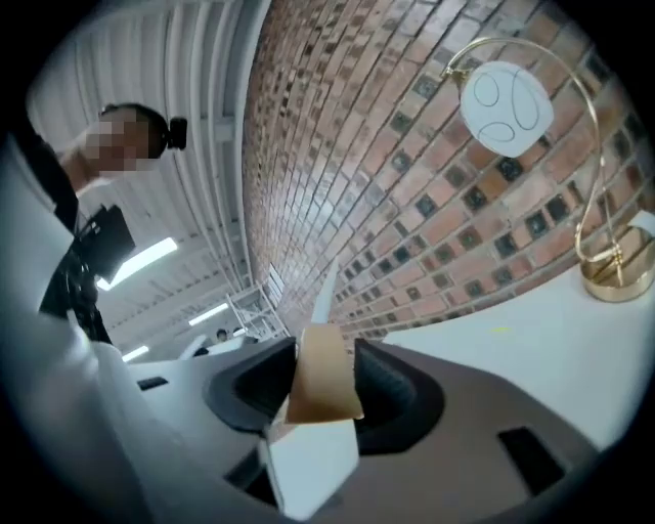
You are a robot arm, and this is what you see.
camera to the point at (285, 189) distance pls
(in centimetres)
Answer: 75.9 cm
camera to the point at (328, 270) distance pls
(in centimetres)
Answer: 75.5 cm
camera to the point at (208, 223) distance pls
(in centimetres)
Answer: 169.4 cm
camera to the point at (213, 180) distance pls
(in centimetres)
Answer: 121.8 cm
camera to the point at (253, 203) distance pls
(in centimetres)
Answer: 125.0 cm
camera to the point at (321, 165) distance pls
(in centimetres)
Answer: 50.3 cm
